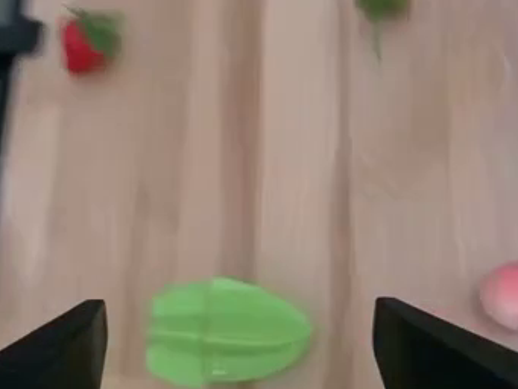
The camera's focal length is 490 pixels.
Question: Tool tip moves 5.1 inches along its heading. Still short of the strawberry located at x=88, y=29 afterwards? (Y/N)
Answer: Y

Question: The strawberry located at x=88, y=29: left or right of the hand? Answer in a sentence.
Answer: Relative to the end effector, the strawberry located at x=88, y=29 falls on the left.

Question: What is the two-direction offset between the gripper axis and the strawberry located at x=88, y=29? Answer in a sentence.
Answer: To center the strawberry located at x=88, y=29 on the tool axis, the gripper moves 2.9 inches to the left and 2.7 inches up.

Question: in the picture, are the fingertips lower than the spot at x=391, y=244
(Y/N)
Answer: Y.

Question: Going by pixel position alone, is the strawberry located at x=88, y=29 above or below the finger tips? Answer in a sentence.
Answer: The strawberry located at x=88, y=29 appears above the finger tips in the image.

